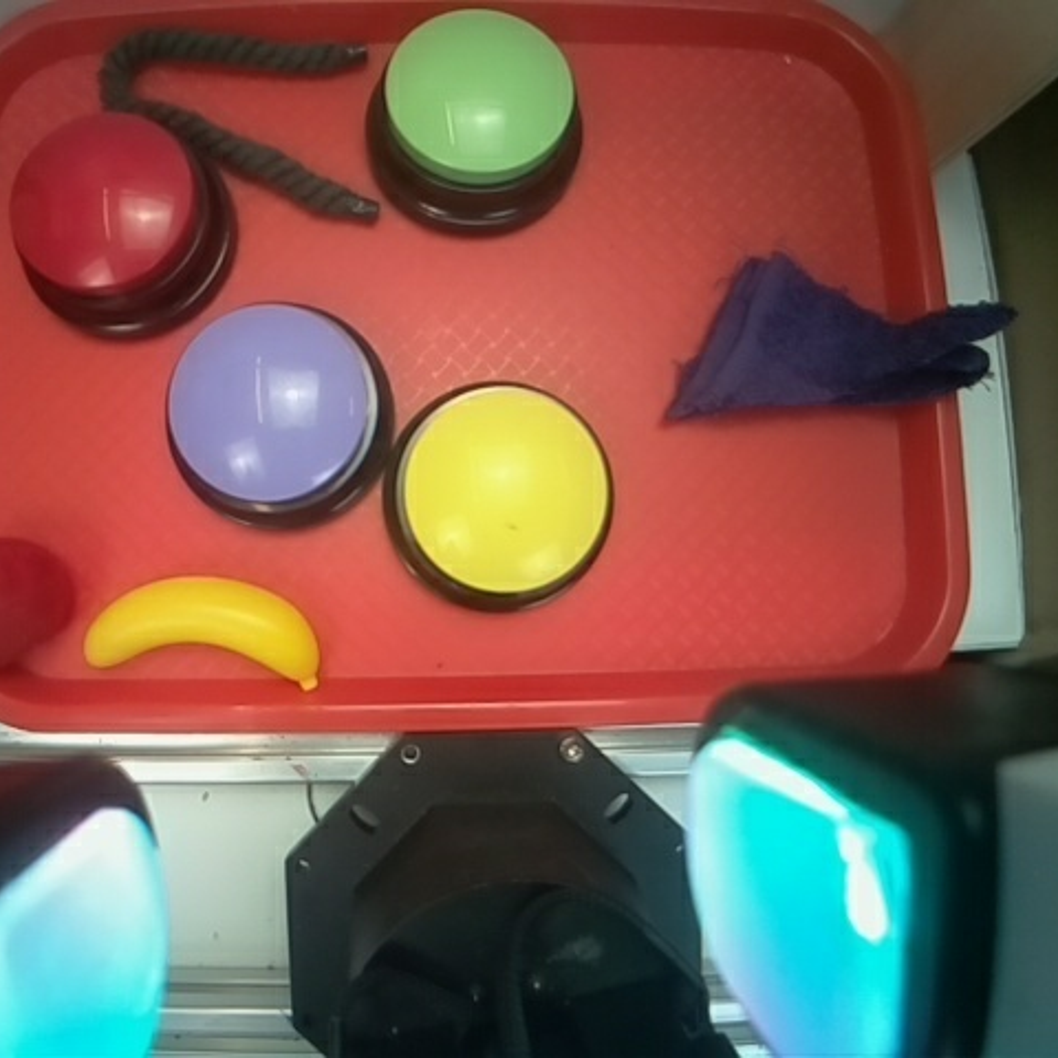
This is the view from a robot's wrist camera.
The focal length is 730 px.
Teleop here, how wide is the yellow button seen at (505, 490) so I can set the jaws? 7.8 centimetres
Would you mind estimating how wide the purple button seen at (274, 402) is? 7.7 centimetres
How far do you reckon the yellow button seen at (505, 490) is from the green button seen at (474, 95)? 14.7 centimetres
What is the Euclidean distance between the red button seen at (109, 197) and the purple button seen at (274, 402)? 9.6 centimetres
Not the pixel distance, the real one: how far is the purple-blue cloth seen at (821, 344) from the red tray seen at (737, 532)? 8.1 centimetres
